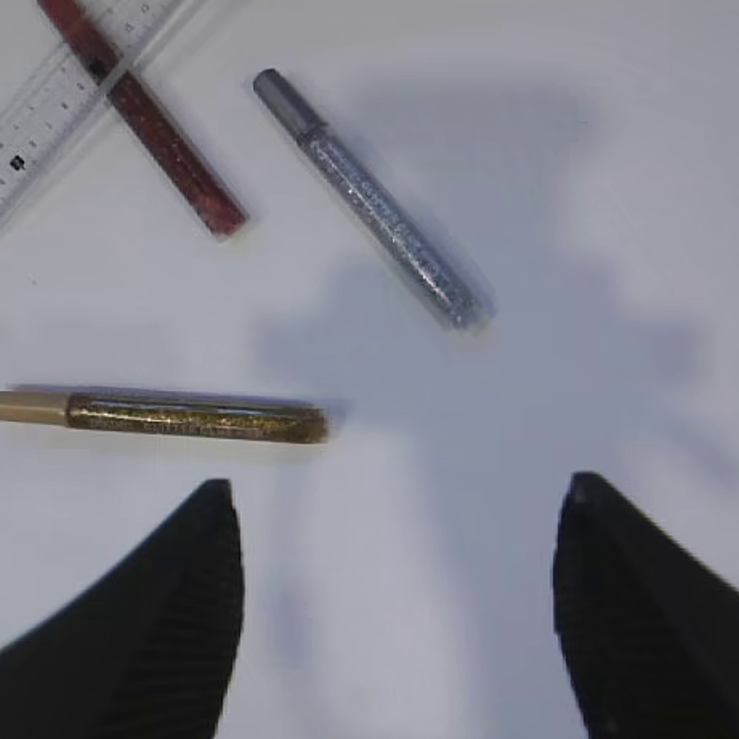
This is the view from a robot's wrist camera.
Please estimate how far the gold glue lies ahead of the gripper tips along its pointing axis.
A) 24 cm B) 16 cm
B)
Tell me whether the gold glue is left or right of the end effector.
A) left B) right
A)
